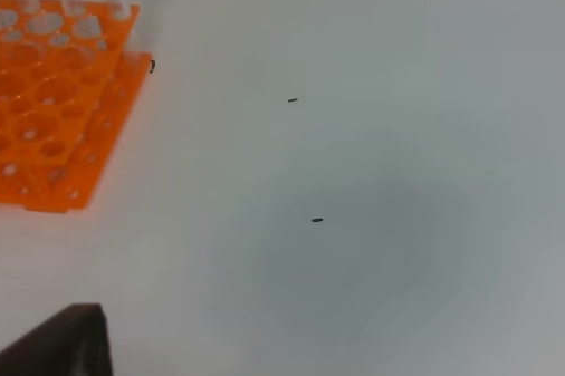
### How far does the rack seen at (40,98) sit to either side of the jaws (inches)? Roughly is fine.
Looks like 8 in to the left.

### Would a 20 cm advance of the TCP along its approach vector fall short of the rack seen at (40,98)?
yes

